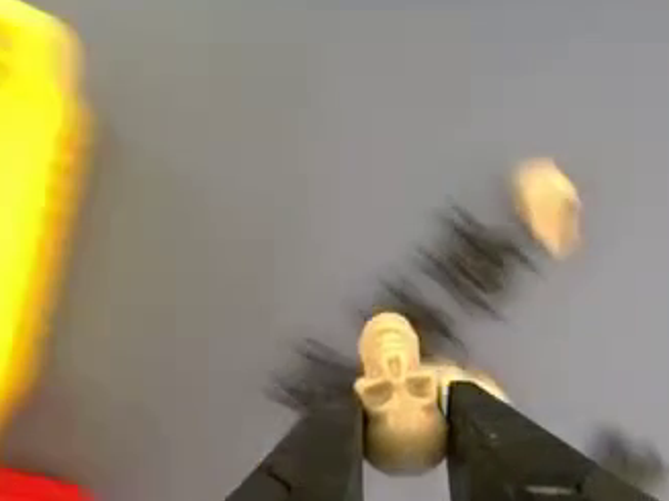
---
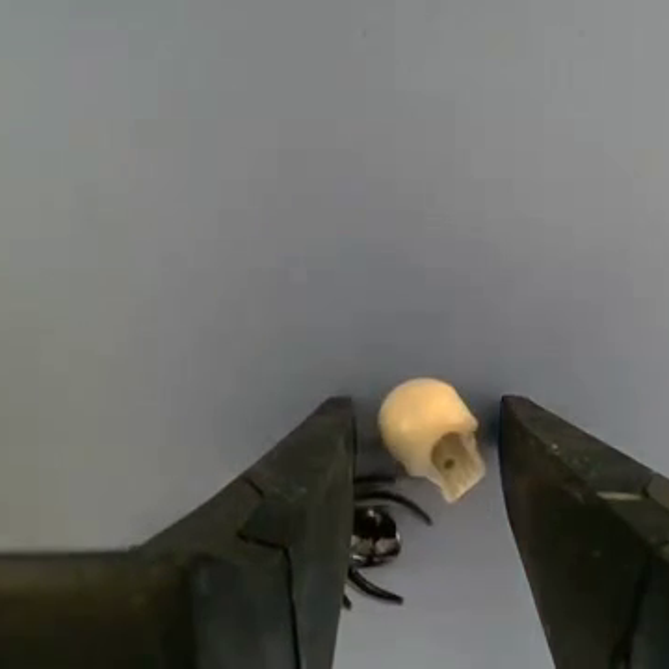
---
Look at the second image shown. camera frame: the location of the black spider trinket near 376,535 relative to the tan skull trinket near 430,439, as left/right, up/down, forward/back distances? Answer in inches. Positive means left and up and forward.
0.3, -0.9, 0.7

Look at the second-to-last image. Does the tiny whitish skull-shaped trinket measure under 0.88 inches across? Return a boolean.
true

